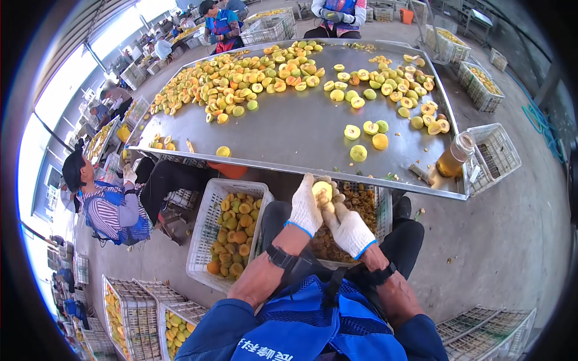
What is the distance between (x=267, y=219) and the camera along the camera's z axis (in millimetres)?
572

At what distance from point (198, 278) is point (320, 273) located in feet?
2.111

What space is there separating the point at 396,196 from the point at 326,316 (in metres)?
0.593

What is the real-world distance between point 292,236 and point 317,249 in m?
0.536

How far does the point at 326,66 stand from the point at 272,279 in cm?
112.9

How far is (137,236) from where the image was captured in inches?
29.22

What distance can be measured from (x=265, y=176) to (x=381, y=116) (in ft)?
2.515

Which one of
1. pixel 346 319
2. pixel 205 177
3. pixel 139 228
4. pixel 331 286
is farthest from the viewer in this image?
pixel 205 177

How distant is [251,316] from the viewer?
0.266m

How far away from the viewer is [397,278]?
1.063ft

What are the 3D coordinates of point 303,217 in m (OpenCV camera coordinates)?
(0.002, 0.072, 0.384)

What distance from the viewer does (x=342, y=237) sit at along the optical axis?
373 millimetres

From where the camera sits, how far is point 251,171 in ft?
3.878

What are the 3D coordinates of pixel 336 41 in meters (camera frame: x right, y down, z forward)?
(0.257, -1.055, 1.056)

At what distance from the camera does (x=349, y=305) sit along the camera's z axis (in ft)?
1.001

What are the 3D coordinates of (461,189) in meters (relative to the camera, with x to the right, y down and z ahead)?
(0.609, 0.023, 0.507)

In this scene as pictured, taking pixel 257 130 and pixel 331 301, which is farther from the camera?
pixel 257 130

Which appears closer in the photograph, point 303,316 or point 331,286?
point 303,316

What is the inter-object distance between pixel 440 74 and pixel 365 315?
100.28 inches

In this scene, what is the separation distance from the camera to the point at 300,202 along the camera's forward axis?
0.395 metres

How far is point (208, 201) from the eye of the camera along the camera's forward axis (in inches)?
35.02

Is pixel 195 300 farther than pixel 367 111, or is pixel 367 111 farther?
pixel 195 300

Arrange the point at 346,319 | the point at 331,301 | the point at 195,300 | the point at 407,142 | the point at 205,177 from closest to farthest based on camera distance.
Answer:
the point at 346,319, the point at 331,301, the point at 407,142, the point at 195,300, the point at 205,177
